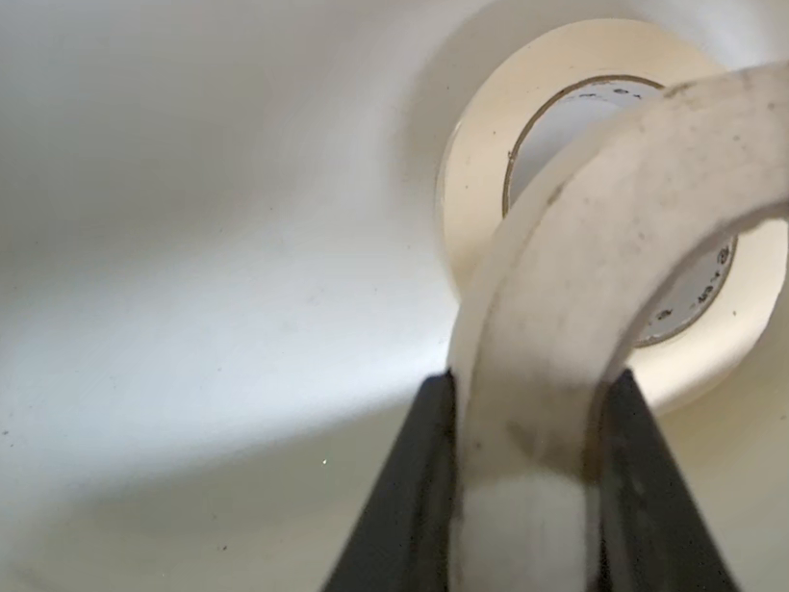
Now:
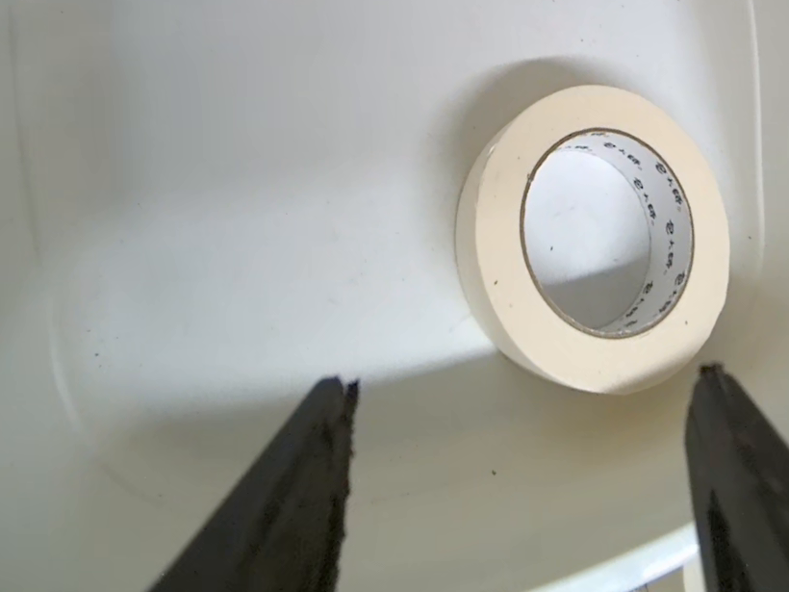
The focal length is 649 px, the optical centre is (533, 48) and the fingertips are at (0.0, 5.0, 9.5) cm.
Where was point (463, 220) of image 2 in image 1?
[441, 210]
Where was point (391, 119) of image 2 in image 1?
[342, 98]
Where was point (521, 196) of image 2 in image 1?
[502, 180]
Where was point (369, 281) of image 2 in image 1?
[332, 298]
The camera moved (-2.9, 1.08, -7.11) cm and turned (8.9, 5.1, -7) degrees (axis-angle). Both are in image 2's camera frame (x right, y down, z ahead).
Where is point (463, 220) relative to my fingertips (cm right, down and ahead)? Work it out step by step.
In image 1: (441, 210)
Lens distortion: small
Without the rotation = (441, 210) rotated by (-8.9, -5.1, 7) degrees = (348, 309)
Disparity in x = 348 − 463 = -115 px
Pixels from centre = 348 − 533 = -185 px
Depth = (focal length × move right − pixels from centre × move ahead) ÷ disparity = (649 × (-2.9) − (-185) × (-7.11)) ÷ (-115) = (-1882.1 − 1315.35) ÷ (-115) = -3197.45 ÷ (-115) = 27.8 cm
Right of the camera ≈ -3.0 cm
Down from the camera ≈ 6.9 cm
From the fingertips = (right, down, depth) − fingertips = (-3.0, 6.9, 27.8) − (0.0, 5.0, 9.5) = (-3.0, 1.9, 18.3) cm
Between the fingers? no
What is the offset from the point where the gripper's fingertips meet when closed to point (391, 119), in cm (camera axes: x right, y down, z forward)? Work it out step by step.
In image 1: (342, 98)
Lens distortion: small
Without the rotation = (342, 98) rotated by (-8.9, -5.1, 7) degrees = (261, 176)
Disparity in x = 261 − 391 = -130 px
Pixels from centre = 261 − 533 = -272 px
Depth = (focal length × move right − pixels from centre × move ahead) ÷ disparity = (649 × (-2.9) − (-272) × (-7.11)) ÷ (-130) = (-1882.1 − 1933.92) ÷ (-130) = -3816.02 ÷ (-130) = 29.4 cm
Right of the camera ≈ -6.4 cm
Down from the camera ≈ 3.0 cm
From the fingertips = (right, down, depth) − fingertips = (-6.4, 3.0, 29.4) − (0.0, 5.0, 9.5) = (-6.4, -2.0, 19.9) cm
Between the fingers? no
